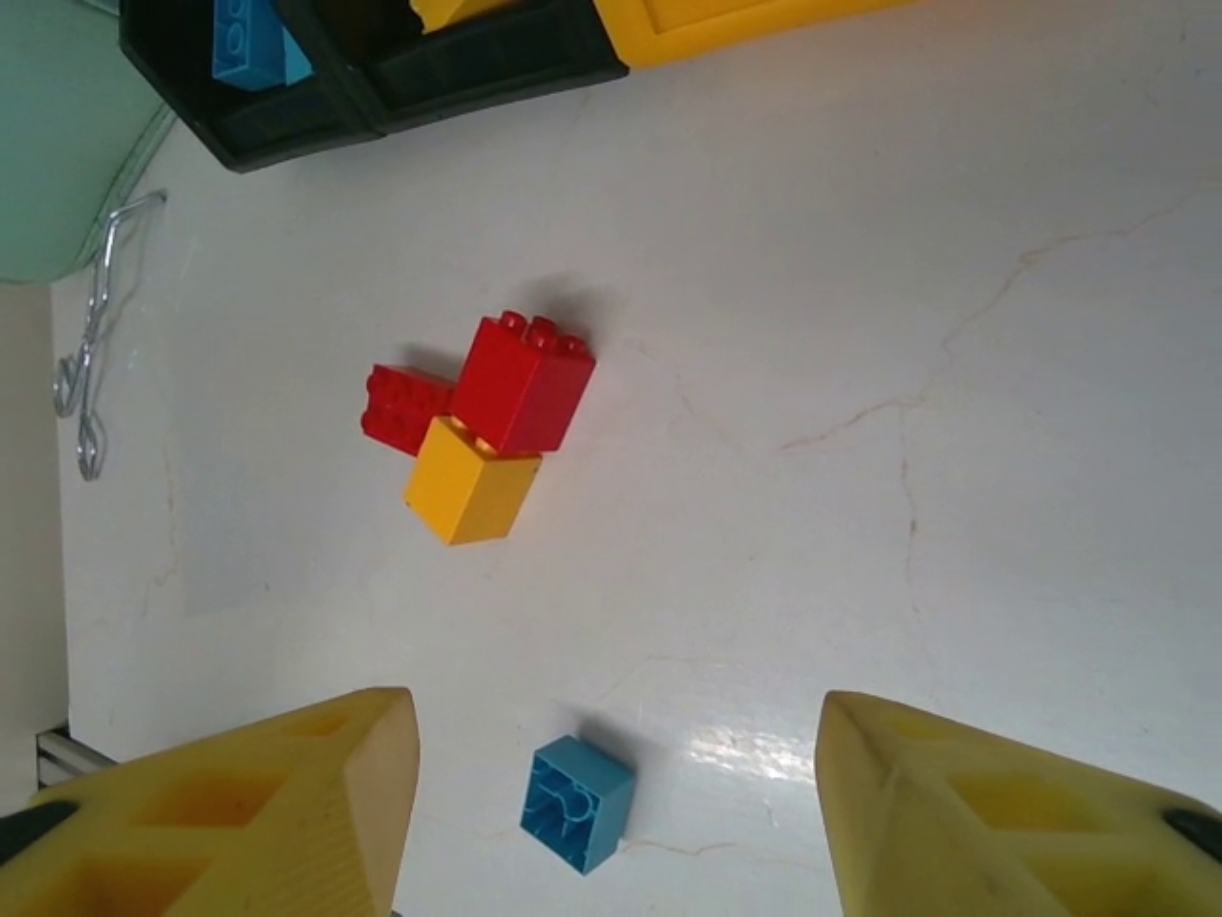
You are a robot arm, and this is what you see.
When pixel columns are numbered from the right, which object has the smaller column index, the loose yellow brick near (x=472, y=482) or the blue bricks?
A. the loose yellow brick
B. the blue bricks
A
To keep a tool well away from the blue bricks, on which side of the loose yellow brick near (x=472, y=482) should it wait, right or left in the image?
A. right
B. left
A
